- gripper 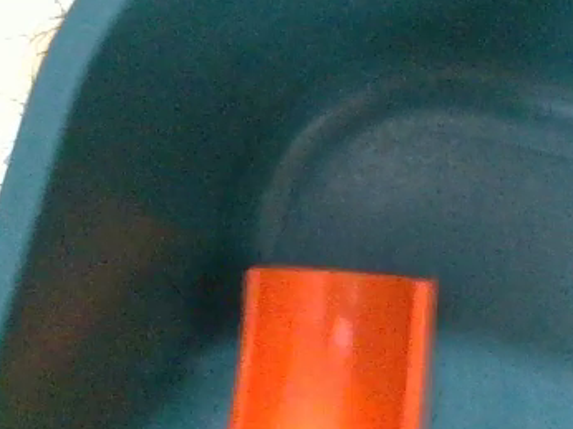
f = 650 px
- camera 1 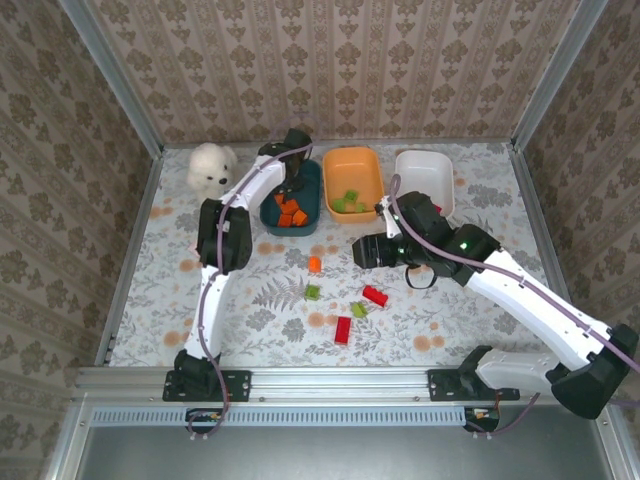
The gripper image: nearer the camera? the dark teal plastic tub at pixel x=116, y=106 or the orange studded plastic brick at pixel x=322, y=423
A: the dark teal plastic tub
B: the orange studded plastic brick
A: the dark teal plastic tub
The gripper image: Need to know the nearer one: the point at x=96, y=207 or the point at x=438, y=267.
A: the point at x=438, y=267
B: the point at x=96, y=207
B: the point at x=96, y=207
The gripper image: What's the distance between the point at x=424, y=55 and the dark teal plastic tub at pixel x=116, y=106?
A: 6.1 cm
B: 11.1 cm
A: 6.1 cm
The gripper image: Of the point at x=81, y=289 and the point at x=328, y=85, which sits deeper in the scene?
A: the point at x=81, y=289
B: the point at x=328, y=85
B: the point at x=328, y=85
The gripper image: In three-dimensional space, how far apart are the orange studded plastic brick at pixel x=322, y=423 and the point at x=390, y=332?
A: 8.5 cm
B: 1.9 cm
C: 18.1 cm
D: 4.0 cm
B: 1.9 cm
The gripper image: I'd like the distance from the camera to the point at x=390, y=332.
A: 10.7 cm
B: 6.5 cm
A: 10.7 cm
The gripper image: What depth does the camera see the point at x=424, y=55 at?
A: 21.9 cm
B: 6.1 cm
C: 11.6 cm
C: 11.6 cm
